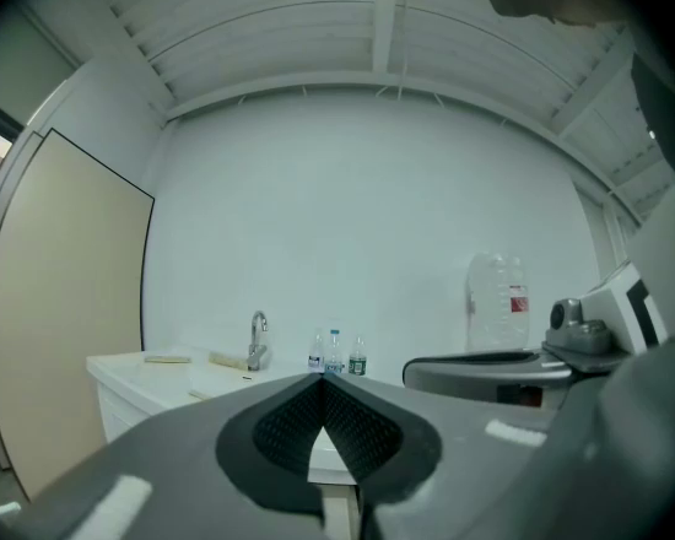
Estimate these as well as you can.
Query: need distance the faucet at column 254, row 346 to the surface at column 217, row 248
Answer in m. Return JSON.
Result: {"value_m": 0.582}
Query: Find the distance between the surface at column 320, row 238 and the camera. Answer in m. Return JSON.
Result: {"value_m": 0.899}
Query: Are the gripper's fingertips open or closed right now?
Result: Closed, tips touching
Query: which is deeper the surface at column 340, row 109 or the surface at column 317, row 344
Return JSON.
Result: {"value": "surface at column 340, row 109"}
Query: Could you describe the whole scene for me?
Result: This is a wide, fisheye view of a plain white-walled room with exposed beams across the ceiling. A white counter with a curved metal tap stands against the wall, with some clear bottles nearby and a large clear container further right. Grey gripper parts fill the foreground, and a tall beige panel stands on the left.
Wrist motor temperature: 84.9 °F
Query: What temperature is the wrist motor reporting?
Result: The wrist motor is reporting 84.9 °F.
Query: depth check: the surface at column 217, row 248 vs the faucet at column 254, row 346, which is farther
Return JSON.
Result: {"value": "surface at column 217, row 248"}
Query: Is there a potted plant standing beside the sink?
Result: No, there is no potted plant there.
